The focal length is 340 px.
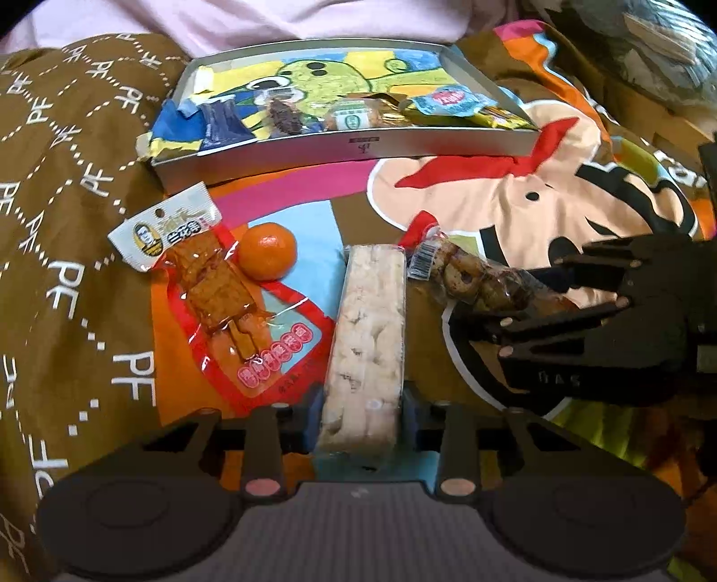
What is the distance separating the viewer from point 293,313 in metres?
0.199

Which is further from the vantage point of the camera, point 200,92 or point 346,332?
point 200,92

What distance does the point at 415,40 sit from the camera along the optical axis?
0.400 metres

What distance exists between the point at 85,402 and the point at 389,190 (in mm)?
246

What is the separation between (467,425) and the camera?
0.293 feet

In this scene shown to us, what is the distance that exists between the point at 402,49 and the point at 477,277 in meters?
0.390

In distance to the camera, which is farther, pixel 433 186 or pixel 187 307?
pixel 433 186

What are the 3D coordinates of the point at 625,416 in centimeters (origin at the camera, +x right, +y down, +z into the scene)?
(15.1, 6.0, 13.7)

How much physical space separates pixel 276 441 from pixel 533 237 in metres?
0.254

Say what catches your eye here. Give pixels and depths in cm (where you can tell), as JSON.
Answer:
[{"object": "long pale rice-cracker bar", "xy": [369, 331], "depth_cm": 17.0}, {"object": "grey tray", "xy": [349, 148], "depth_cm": 24.0}, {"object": "small orange", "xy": [267, 251], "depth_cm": 19.0}, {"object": "brown patterned quilt", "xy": [58, 224]}]

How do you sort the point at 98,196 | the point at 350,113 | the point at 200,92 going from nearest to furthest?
the point at 98,196
the point at 350,113
the point at 200,92

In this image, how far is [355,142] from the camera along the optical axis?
0.236 m

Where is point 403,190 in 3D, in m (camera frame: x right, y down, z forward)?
(0.033, -0.095, 0.250)

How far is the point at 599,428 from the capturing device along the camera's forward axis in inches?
5.58

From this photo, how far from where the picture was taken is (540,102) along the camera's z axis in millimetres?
307

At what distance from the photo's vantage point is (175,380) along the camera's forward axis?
15.5cm

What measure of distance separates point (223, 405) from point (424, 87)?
39.8 cm

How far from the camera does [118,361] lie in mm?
141
